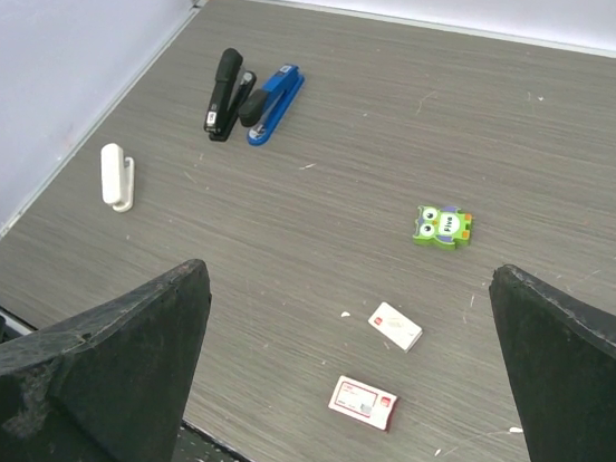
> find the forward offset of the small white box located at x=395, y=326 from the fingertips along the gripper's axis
About 17.5 centimeters, forward only.
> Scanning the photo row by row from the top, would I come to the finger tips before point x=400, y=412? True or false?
True.
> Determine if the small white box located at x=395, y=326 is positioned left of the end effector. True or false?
false
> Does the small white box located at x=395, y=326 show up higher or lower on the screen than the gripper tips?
The small white box located at x=395, y=326 is lower in the 2D image.
